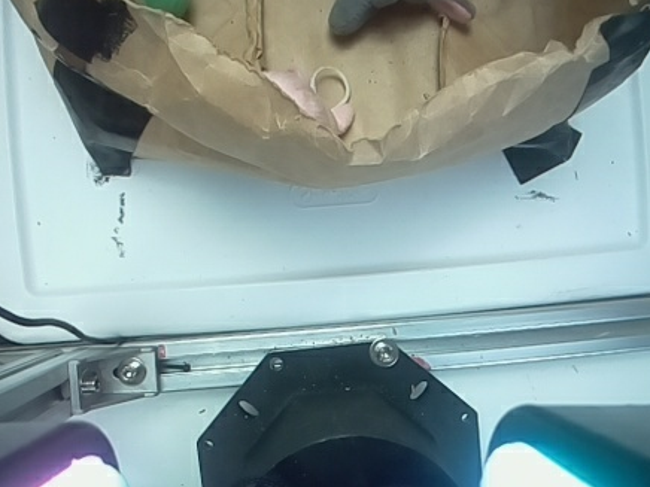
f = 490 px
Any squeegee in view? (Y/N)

N

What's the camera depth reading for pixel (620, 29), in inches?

Estimated at 6.6in.

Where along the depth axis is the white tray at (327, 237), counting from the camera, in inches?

That's 12.2in.

